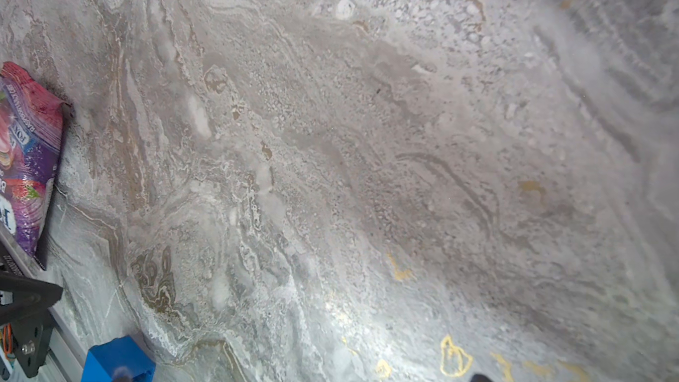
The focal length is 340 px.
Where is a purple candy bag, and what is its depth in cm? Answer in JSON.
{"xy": [24, 160], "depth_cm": 30.9}
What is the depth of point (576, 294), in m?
0.13
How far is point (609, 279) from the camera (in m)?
0.12
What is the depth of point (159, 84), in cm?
25.3
